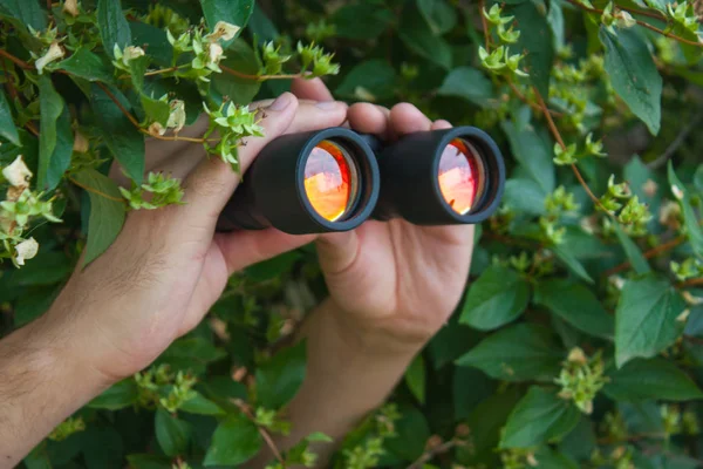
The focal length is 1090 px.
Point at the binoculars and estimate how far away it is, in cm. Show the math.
Position in the image: (367, 181)
Endpoints: (233, 195), (503, 169)
Size in the image = √((503 − 233)² + (195 − 169)²) = 271 px
Real size ≈ 15.4 cm
Depth = focal length × real size ÷ size in the image = 1090 × 15.4 ÷ 271 = 61.9 cm
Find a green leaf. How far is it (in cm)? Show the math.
Position in the image: (47, 127)
Endpoints: (43, 189), (49, 75)
Size in the image = √((49 − 43)² + (189 − 75)²) = 114 px
Real size ≈ 5.4 cm
Depth = focal length × real size ÷ size in the image = 1090 × 5.4 ÷ 114 = 51.6 cm
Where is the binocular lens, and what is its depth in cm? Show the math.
Position in the image: (330, 181)
Endpoints: (327, 140), (335, 221)
Size in the image = √((335 − 327)² + (221 − 140)²) = 81 px
Real size ≈ 4.7 cm
Depth = focal length × real size ÷ size in the image = 1090 × 4.7 ÷ 81 = 63.2 cm
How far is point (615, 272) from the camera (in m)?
0.853
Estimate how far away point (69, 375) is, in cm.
63.2
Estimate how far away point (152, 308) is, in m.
0.623
